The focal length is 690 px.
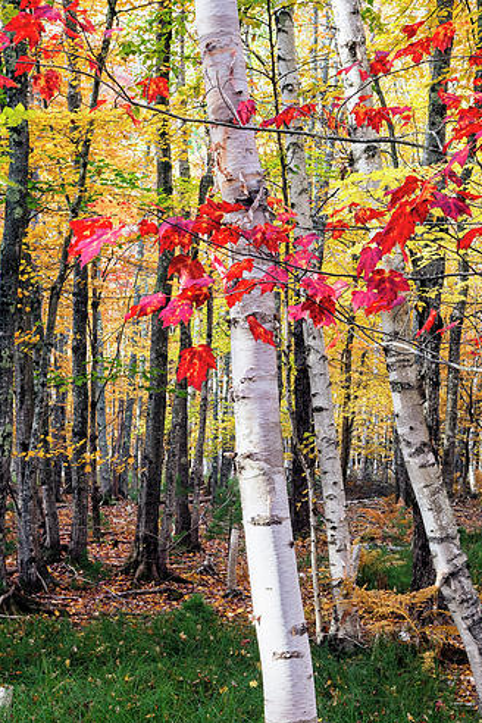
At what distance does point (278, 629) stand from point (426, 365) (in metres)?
4.87

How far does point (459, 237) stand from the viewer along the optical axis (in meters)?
3.35

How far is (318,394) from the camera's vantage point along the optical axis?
631 centimetres

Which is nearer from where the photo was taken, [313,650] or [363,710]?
[363,710]

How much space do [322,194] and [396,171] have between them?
5.60 meters

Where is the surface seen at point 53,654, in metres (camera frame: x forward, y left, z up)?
(6.12, 1.72, -2.70)

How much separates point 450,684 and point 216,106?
192 inches

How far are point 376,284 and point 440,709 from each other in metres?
3.50

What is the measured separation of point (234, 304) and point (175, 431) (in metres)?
9.69

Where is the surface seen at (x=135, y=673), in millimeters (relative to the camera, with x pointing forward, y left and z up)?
(5392, 854, -2548)

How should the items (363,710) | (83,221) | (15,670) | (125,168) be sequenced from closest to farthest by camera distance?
1. (83,221)
2. (363,710)
3. (15,670)
4. (125,168)

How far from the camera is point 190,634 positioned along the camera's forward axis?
22.5ft

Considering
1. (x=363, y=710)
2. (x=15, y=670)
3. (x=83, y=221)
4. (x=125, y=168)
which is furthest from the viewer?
(x=125, y=168)

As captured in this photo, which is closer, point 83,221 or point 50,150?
point 83,221

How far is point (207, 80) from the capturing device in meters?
2.52

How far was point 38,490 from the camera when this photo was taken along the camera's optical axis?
452 inches

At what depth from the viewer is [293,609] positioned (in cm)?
231

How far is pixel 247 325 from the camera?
242cm

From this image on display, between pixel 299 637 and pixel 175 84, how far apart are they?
35.1 ft

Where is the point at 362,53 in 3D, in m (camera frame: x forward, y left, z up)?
(4.92, -0.84, 2.10)

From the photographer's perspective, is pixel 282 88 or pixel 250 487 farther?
pixel 282 88

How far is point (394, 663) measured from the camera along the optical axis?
5.63m

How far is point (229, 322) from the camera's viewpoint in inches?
95.2
